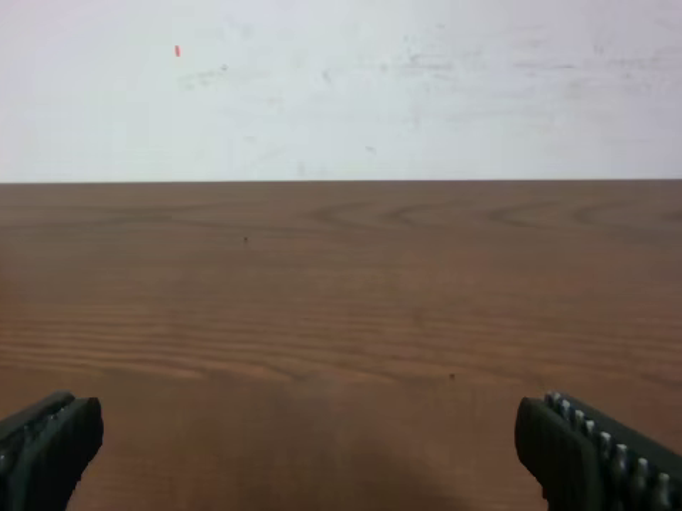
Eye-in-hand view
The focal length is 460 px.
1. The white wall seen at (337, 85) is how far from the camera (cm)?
56.2 cm.
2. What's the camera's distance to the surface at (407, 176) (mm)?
621 mm.
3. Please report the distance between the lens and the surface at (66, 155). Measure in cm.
60.7 cm.
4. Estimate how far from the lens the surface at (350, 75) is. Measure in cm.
55.7 cm.
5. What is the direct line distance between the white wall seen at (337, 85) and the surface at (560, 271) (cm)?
32.8 cm.
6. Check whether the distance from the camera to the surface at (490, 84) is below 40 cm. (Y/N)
N.
